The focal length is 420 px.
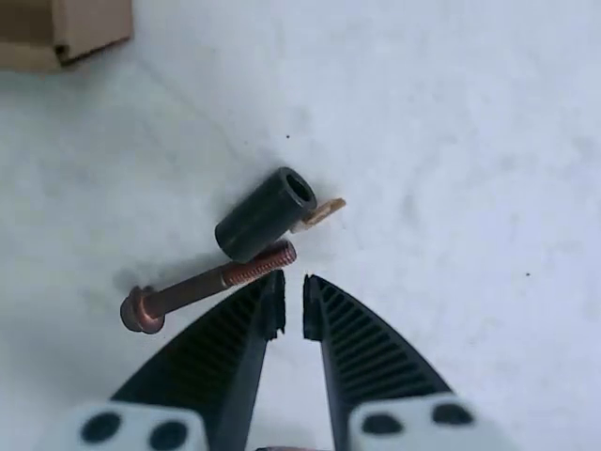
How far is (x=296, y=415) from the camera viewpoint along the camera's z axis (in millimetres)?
217

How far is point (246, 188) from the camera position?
0.485 ft

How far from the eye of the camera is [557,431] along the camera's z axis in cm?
21.3

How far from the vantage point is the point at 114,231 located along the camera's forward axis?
0.528 feet

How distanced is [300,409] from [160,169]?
0.458ft

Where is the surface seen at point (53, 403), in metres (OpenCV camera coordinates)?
(-0.134, 0.094, 0.224)

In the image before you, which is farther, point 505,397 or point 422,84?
point 505,397

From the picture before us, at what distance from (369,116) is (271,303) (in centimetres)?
6.4

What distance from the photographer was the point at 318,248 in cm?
16.0

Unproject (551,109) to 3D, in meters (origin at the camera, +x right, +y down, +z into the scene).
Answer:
(0.073, -0.035, 0.127)

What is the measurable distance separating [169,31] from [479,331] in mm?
160

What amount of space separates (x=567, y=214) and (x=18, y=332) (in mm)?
234

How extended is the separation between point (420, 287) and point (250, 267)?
0.068 meters

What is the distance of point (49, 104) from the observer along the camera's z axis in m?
0.135

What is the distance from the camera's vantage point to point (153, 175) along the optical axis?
0.147 m

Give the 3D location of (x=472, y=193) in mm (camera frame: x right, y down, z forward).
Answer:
(56, -11, 144)

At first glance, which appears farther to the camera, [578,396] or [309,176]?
[578,396]

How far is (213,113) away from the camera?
13.4 centimetres

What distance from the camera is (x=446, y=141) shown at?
134mm

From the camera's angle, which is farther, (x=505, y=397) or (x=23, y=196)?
(x=505, y=397)

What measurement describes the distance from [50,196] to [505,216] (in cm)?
16.2
